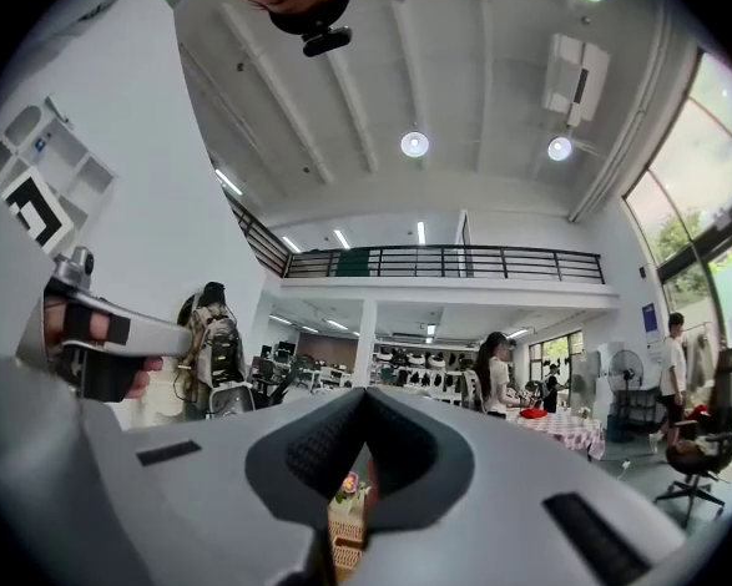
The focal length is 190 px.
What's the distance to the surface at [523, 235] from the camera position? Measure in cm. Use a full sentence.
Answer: Looking through the camera, the surface at [523, 235] is about 350 centimetres away.
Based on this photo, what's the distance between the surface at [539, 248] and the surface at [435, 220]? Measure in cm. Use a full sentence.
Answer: The distance of the surface at [539, 248] from the surface at [435, 220] is about 301 centimetres.
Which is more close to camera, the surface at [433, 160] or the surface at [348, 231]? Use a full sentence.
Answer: The surface at [433, 160] and the surface at [348, 231] differ in depth, and the closer of them is the surface at [433, 160].
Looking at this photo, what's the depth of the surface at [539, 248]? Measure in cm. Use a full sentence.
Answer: Relative to the camera, the surface at [539, 248] sits at a depth of 313 centimetres.
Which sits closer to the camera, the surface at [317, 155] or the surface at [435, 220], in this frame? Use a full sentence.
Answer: Comparing the surface at [317, 155] and the surface at [435, 220], the smaller distance from the camera belongs to the surface at [317, 155].
